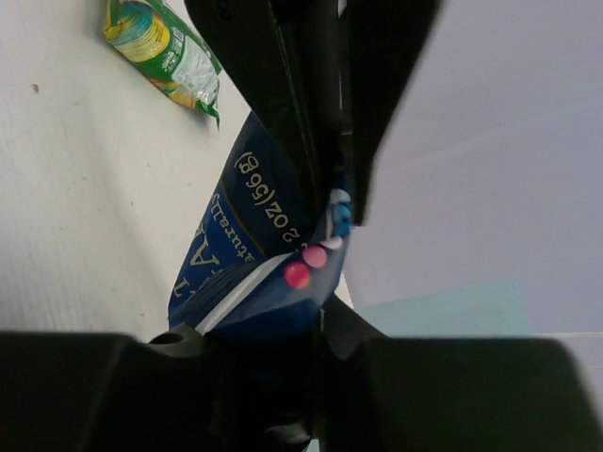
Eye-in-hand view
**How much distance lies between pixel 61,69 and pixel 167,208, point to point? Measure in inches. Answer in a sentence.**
Between pixel 61,69 and pixel 167,208, the distance is 5.5 in.

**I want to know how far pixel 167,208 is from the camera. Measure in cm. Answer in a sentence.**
Pixel 167,208 sits 35.0 cm from the camera.

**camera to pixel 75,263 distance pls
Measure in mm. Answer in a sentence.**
Pixel 75,263 has a depth from the camera of 258 mm.

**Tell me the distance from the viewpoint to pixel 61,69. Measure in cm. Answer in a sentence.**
The range from the camera to pixel 61,69 is 29.1 cm.

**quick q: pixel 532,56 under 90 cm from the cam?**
Yep.

